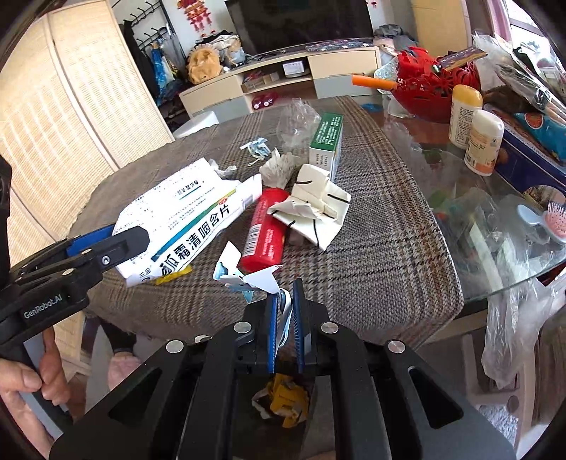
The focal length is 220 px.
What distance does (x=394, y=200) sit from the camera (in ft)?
0.692

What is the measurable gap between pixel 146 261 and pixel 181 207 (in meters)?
0.055

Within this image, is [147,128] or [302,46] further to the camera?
[302,46]

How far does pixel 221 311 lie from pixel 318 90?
4.967 feet

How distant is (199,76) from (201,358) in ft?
5.748

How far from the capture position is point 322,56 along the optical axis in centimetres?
103.7

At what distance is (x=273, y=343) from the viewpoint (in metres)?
0.074

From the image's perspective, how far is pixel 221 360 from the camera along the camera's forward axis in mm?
61

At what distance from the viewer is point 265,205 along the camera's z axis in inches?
8.49

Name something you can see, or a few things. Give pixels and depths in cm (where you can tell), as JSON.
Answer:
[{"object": "yellow wrapper", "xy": [173, 274]}, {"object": "counter", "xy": [371, 269], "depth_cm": 17.3}, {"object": "green box", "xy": [327, 140], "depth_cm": 19.9}, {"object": "torn paper scrap", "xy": [248, 278]}]

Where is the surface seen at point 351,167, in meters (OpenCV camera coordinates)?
(0.089, -0.084, 0.263)

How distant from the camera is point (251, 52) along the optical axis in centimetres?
132.3

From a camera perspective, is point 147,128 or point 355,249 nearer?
point 355,249

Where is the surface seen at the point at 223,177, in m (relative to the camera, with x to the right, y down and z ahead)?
(-0.090, -0.084, 0.316)

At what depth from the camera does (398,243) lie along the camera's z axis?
0.179 metres

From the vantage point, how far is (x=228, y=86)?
1265 millimetres

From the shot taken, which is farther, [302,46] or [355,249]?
[302,46]

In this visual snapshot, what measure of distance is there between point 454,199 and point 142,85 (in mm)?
1480
